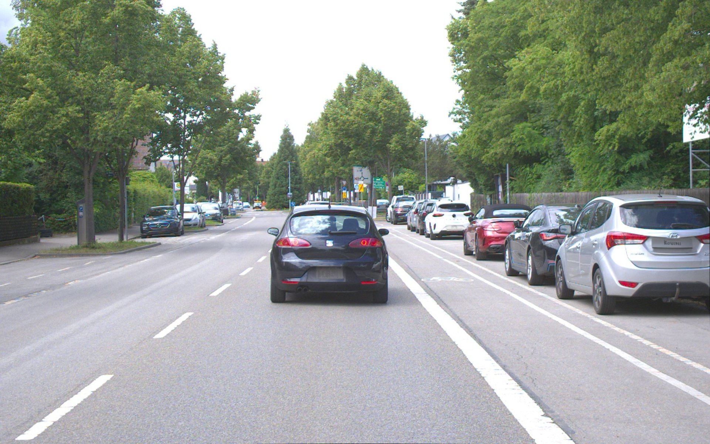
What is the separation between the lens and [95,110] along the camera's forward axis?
40245 mm

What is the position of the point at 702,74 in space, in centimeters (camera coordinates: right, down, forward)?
(574, -232, 2079)

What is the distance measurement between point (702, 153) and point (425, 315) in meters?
18.7

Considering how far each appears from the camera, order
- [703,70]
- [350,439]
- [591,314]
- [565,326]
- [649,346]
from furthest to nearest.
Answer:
[703,70] > [591,314] > [565,326] > [649,346] > [350,439]

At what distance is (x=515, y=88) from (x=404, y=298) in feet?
131

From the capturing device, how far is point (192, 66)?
41.8 meters

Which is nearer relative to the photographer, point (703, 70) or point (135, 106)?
point (703, 70)

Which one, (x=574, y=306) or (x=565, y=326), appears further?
(x=574, y=306)

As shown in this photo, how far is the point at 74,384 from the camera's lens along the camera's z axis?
34.7 feet

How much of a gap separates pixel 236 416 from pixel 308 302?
8.44 meters

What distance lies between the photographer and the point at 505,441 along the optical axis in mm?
8127

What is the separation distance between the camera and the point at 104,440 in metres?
8.06

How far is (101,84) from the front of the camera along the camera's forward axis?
38.7 meters

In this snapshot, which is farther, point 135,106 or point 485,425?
point 135,106

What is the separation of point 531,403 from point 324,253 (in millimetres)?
8138

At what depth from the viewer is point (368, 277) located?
17.5 meters

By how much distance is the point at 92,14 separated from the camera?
132 ft

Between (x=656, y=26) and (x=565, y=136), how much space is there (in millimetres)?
23289

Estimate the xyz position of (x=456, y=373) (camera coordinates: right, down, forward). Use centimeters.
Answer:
(92, 137, 1120)

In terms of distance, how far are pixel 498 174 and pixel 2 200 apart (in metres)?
33.0

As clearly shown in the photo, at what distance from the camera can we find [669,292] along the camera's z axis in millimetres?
16316

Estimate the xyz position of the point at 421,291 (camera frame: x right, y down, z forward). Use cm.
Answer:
(114, 121, 2091)

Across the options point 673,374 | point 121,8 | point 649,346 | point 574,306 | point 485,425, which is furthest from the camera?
point 121,8
